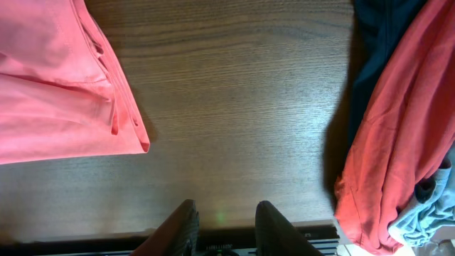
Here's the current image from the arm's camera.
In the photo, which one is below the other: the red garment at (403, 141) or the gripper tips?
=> The gripper tips.
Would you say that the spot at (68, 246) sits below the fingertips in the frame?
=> Yes.
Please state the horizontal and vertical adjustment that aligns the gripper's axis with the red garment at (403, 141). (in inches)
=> Right: 7.0in, then down: 1.4in.
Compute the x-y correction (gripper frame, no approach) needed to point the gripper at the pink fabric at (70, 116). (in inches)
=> Left: 7.2in, then down: 1.1in.
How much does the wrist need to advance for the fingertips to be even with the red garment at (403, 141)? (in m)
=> 0.131m.
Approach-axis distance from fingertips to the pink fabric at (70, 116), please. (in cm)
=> 17.4cm.
